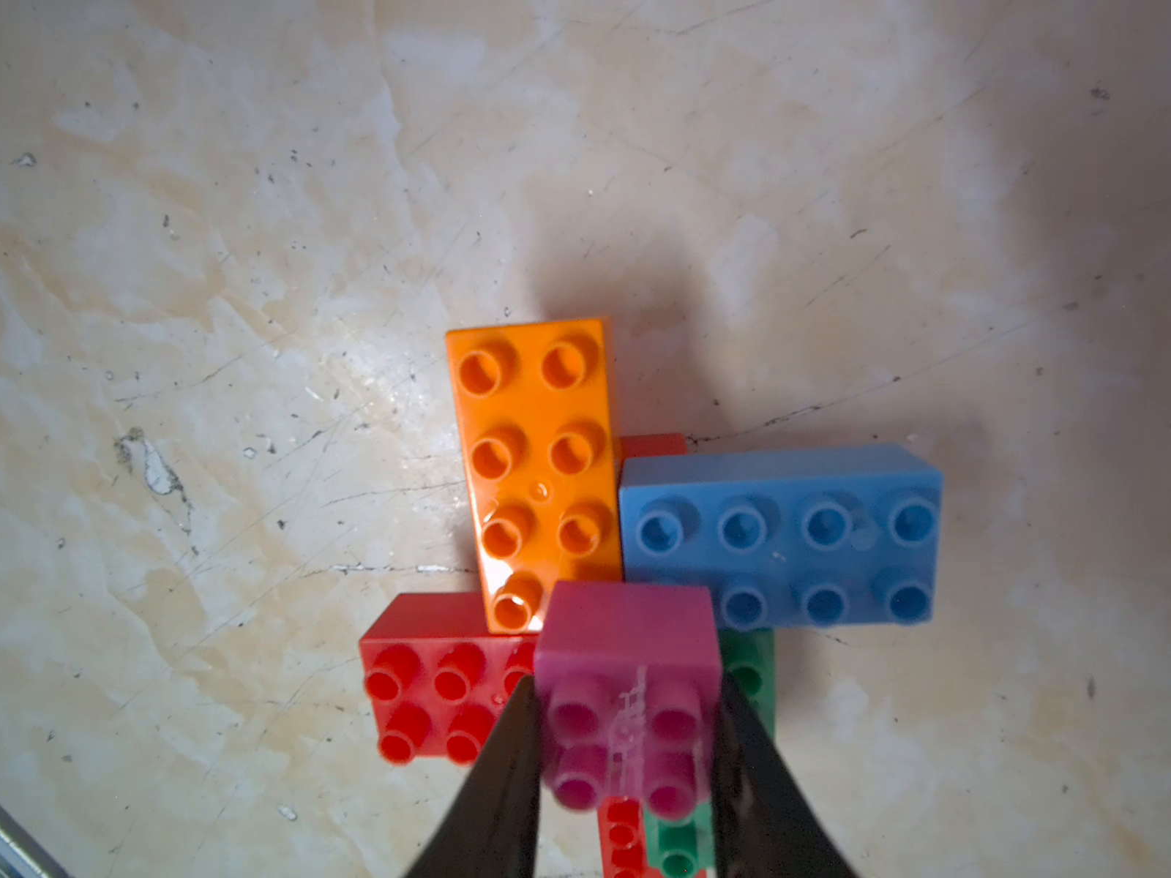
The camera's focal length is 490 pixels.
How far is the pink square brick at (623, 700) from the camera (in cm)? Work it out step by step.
Real size ≈ 3.0 cm
Edge pixels: (538, 696), (716, 705)
Size in the image = √((716 − 538)² + (705 − 696)²) = 178 px
Distance = focal length × real size / size in the image = 490 × 3.0 / 178 = 8.3 cm
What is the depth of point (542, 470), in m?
0.102
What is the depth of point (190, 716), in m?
0.178
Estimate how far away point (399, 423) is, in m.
0.144
